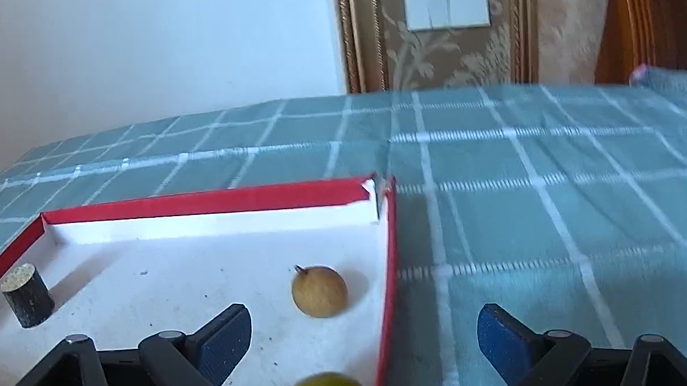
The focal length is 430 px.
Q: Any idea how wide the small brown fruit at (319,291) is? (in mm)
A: The small brown fruit at (319,291): about 30 mm.
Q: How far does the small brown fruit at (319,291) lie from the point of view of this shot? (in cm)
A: Around 21.2 cm.
